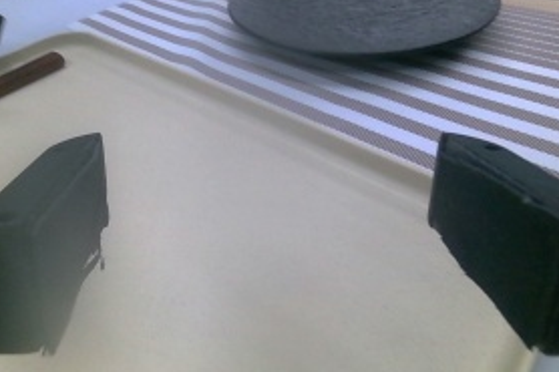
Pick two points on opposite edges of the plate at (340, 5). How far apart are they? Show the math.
Actual span ~ 20.1 cm
Edges: (230, 4), (499, 4)
Apparent span = 499 - 230 = 269 px
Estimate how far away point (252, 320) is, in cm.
16.3
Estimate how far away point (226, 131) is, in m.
0.257
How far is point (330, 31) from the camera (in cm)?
33.1
